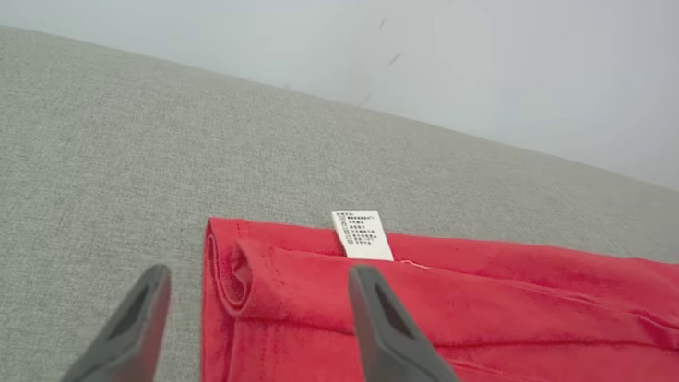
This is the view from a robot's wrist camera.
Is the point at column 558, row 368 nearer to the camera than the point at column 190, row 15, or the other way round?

The point at column 558, row 368 is the nearer one.

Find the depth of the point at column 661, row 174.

79.4cm.

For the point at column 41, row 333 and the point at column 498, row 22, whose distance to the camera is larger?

Looks like the point at column 498, row 22.

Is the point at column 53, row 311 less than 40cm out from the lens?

Yes.

